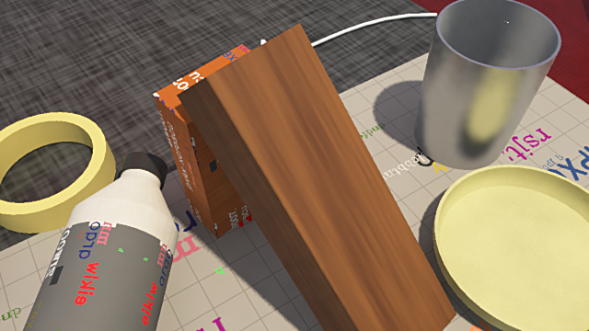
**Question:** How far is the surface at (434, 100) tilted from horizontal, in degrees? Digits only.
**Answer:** 88

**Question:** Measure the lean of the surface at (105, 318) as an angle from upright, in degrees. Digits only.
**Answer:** 59

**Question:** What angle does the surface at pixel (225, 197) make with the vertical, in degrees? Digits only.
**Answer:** 0

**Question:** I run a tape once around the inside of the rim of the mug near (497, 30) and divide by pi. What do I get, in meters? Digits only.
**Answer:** 0.073

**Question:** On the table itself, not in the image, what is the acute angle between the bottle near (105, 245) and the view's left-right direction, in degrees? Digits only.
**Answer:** 86

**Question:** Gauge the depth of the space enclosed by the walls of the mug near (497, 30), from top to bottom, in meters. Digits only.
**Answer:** 0.098

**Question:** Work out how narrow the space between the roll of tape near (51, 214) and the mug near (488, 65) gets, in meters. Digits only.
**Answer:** 0.232

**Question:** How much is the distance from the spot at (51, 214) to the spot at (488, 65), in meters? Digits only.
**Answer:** 0.295

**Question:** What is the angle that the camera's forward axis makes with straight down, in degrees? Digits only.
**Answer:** 39

